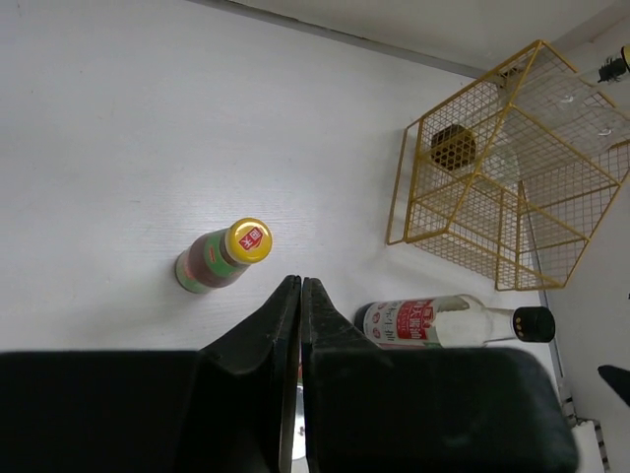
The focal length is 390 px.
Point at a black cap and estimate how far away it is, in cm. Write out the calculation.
Pixel: (533, 322)
Edges: (513, 324), (554, 324)
Size in the image = 554 - 513 = 41 px
True size ≈ 3.5 cm
Depth = focal length · true size / size in the image = 390 · 3.5 / 41 = 33.3 cm
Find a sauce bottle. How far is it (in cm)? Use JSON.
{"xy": [220, 255], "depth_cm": 29.7}
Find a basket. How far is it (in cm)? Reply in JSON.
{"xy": [526, 217], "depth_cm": 76.6}
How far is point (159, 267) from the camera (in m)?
0.419
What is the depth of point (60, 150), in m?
0.394
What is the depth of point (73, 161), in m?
0.398
